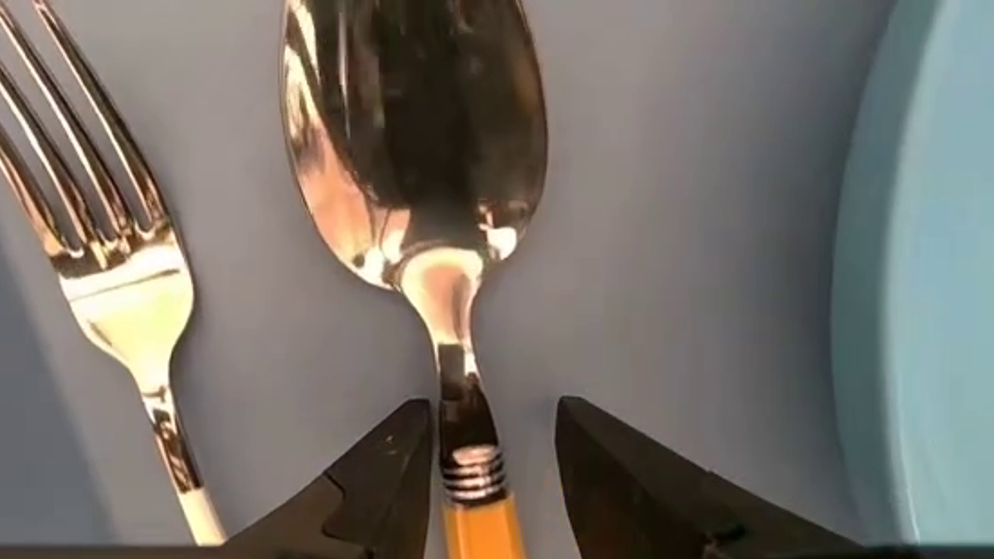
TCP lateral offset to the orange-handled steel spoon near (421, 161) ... Left 1.2 centimeters.
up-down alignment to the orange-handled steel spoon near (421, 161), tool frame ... Up 4.8 centimeters.
